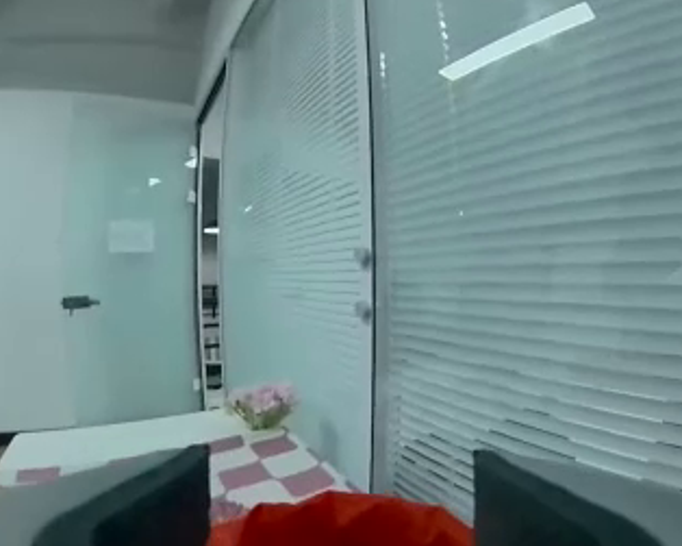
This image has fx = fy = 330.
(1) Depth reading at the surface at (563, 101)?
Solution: 31.3 centimetres
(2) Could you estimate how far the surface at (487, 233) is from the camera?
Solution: 40.6 centimetres
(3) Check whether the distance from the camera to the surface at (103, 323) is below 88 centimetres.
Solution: No
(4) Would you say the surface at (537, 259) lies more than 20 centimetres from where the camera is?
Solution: Yes
